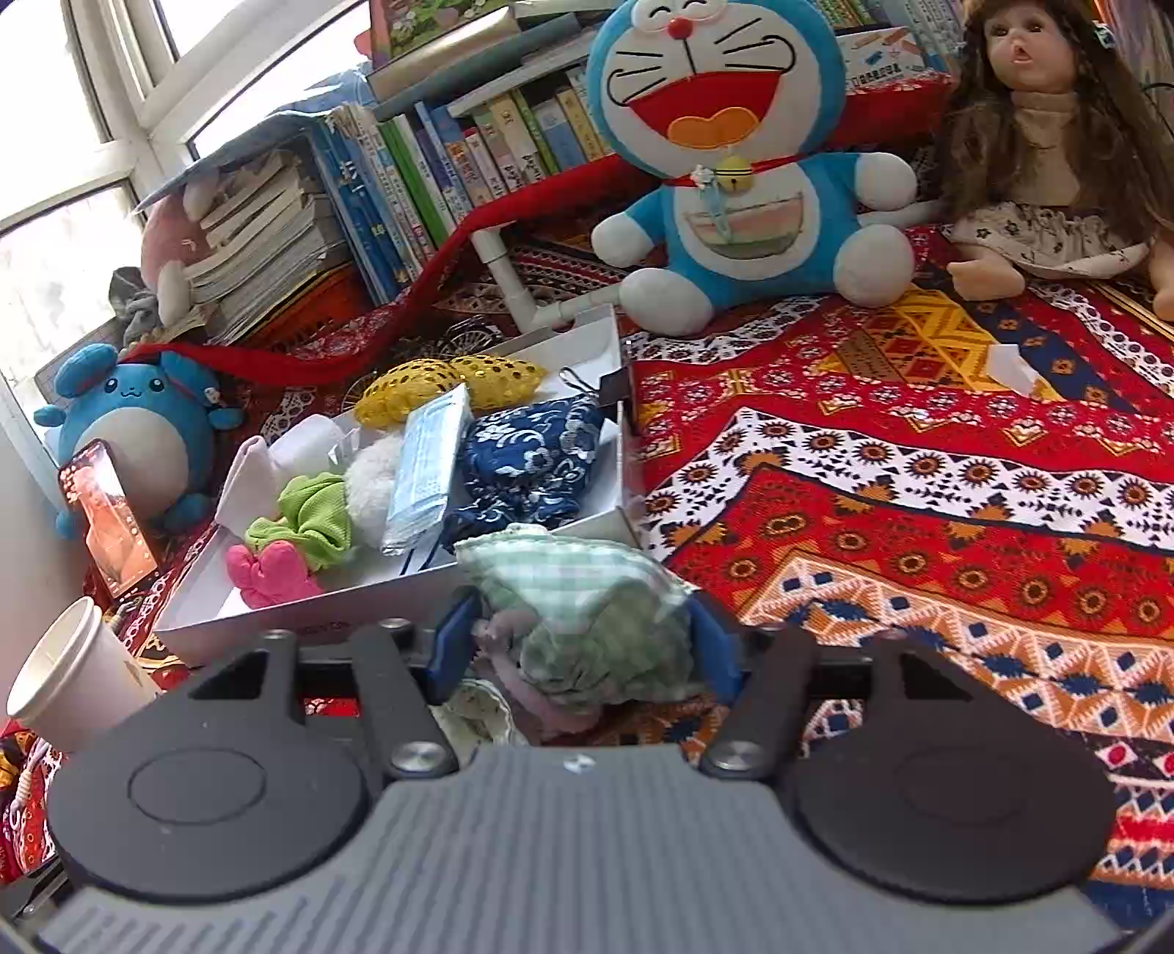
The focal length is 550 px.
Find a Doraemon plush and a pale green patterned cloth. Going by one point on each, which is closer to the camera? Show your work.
Doraemon plush: at (719, 97), depth ≈ 25.9 cm
Pale green patterned cloth: at (609, 637), depth ≈ 11.9 cm
Compare the depths: 11.9 < 25.9
Closer: pale green patterned cloth
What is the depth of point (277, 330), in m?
0.51
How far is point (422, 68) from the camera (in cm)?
42.0
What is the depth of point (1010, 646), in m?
0.11
